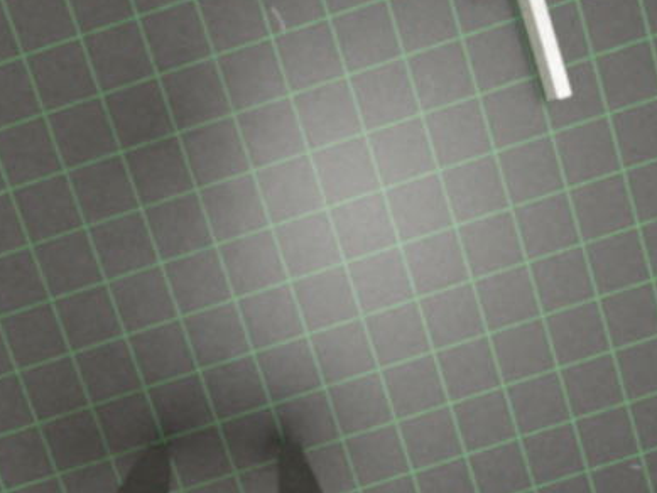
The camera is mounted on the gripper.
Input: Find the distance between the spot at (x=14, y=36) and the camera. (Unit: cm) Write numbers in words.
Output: Thirteen centimetres
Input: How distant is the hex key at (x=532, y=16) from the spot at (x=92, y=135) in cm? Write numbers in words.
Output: Eleven centimetres
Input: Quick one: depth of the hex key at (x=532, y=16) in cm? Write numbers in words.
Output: Fourteen centimetres
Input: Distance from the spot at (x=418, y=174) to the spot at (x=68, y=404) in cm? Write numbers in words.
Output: Eleven centimetres
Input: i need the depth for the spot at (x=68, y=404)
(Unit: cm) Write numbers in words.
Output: Fifteen centimetres
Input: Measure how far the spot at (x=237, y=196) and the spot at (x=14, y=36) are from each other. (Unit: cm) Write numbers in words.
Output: Seven centimetres
